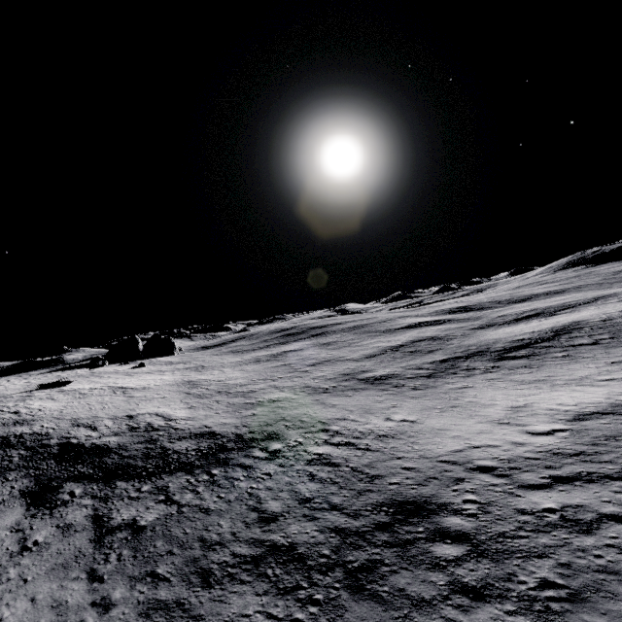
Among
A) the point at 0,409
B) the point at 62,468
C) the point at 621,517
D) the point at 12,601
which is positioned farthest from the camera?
the point at 0,409

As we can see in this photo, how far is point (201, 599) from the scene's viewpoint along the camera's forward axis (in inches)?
435

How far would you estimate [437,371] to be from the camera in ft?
109

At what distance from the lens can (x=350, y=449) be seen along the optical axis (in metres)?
19.3

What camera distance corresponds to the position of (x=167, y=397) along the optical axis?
124 feet

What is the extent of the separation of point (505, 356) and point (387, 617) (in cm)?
3025

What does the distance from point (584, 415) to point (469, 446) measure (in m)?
7.07

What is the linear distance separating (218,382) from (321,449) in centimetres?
2864

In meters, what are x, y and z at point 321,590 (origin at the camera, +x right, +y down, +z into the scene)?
(0.34, 9.36, 10.41)

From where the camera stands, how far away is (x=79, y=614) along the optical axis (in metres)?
11.4

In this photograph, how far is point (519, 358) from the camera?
31125 mm

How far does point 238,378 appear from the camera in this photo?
152ft

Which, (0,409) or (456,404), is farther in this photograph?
(0,409)

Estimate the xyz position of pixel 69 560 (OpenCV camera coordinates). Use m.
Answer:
(-10.91, 11.26, 14.05)

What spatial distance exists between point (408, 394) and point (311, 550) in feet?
58.6

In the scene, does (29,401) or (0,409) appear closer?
(0,409)

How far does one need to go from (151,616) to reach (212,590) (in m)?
2.06

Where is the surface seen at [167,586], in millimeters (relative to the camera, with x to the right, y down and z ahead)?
(-5474, 10521, 11875)

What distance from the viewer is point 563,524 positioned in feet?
35.0

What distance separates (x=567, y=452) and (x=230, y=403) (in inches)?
1095

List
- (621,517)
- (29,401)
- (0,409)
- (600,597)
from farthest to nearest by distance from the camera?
(29,401) > (0,409) > (621,517) > (600,597)

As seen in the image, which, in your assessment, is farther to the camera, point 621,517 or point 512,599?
point 621,517

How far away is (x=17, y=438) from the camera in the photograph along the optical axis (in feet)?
85.6
